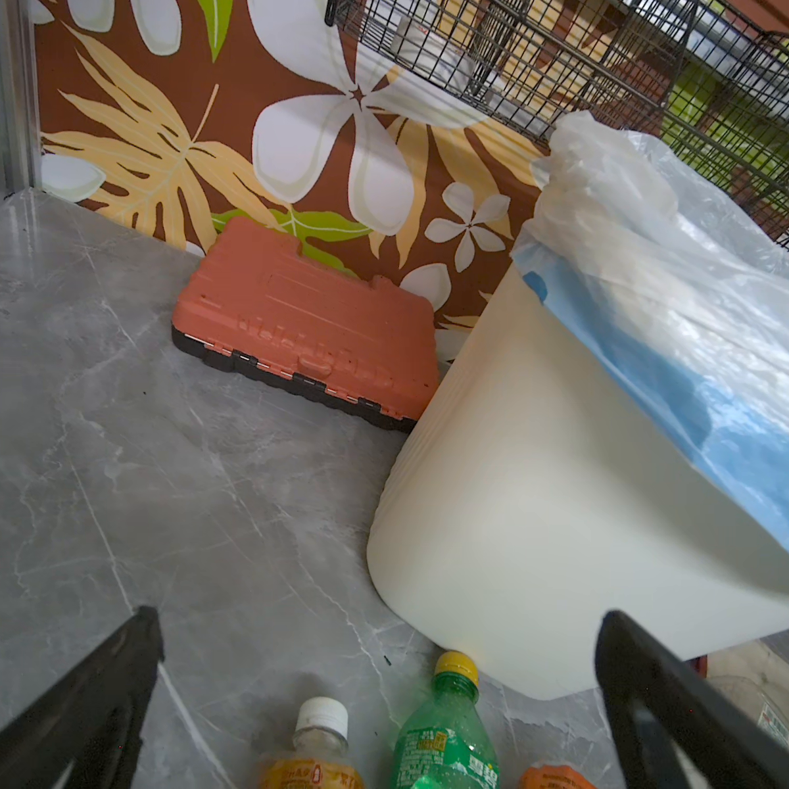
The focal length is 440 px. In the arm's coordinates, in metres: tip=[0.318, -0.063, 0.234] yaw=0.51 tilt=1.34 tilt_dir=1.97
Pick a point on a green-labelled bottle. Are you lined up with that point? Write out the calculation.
Green-labelled bottle: pixel (446, 757)
Where the gripper would land if it went straight down: below the picture
Error right in the picture ~ 0.122 m
Error up in the picture ~ 0.021 m
Picture right, in the arm's axes = (cos(yaw), sin(yaw)) = (cos(0.51), sin(0.51)) = (0.873, 0.488)
Picture up, in the arm's axes = (-sin(yaw), cos(yaw)) = (-0.488, 0.873)
Move = error right * picture right + error up * picture up = 0.122 * (0.873, 0.488) + 0.021 * (-0.488, 0.873) = (0.096, 0.078) m
Goal = tip + move = (0.318, -0.063) + (0.096, 0.078) = (0.414, 0.015) m
Length of the move = sqrt(0.096**2 + 0.078**2) = 0.124 m
Lined up (within 0.02 m)? 0.124 >= 0.02, so no
